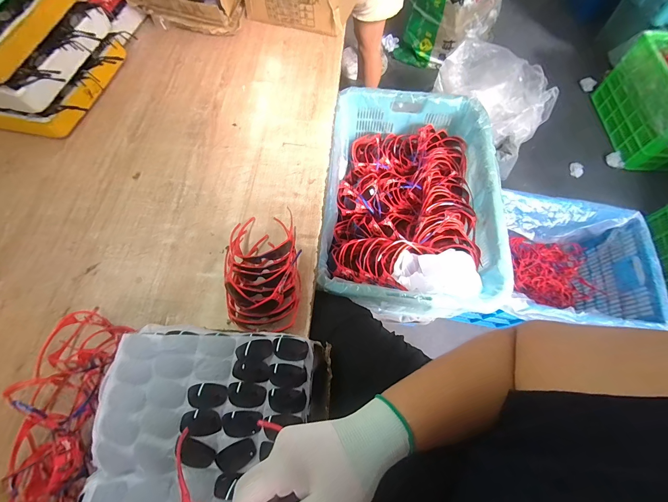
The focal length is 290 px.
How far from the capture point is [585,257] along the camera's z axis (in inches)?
54.11

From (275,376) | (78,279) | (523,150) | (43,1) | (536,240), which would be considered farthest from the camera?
(523,150)

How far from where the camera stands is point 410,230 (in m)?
0.894

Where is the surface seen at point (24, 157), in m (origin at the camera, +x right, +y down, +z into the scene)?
(-0.805, -0.243, 0.761)

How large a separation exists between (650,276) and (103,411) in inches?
64.83

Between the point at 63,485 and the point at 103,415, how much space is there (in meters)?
0.142

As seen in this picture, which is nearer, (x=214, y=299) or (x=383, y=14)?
(x=214, y=299)

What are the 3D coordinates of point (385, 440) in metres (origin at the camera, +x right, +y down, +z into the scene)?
(0.045, 0.166, 0.258)

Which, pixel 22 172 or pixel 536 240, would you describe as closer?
pixel 22 172

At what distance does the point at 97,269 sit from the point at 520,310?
1.207 meters

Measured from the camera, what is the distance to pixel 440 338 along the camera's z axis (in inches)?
53.04

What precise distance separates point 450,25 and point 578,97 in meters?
1.037

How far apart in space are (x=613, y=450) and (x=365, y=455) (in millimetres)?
193

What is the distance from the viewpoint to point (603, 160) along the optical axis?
1854 millimetres

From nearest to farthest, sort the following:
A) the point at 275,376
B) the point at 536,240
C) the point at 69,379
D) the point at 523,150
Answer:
the point at 275,376
the point at 69,379
the point at 536,240
the point at 523,150

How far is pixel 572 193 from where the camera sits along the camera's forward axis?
5.891 ft

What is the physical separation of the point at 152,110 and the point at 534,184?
1.994 metres

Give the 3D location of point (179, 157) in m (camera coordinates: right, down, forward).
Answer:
(-0.404, -0.244, 0.766)

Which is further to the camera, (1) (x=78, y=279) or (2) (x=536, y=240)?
(2) (x=536, y=240)

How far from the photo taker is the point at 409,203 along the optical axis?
922mm

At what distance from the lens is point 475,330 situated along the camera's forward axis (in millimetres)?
1364

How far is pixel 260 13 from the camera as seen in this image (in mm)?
983

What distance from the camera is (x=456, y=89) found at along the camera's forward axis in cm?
140.4
